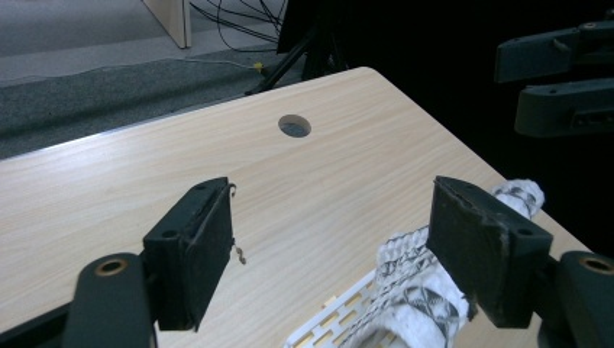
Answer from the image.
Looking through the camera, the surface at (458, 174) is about 49 centimeters away.
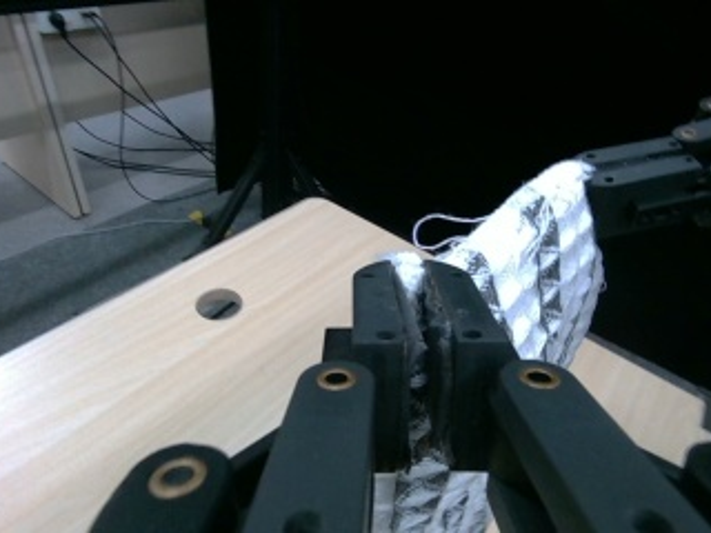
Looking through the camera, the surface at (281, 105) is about 141 centimeters away.
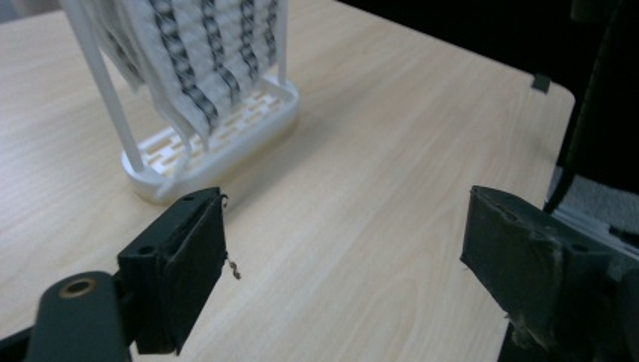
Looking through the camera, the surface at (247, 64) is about 24 centimeters away.
